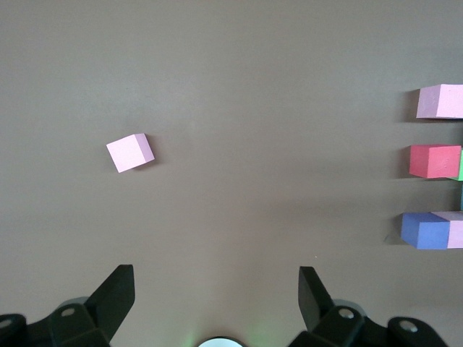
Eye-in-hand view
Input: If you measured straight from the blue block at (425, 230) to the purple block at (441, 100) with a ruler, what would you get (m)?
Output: 0.254 meters.
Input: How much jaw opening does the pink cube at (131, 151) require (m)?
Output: 0.076 meters.
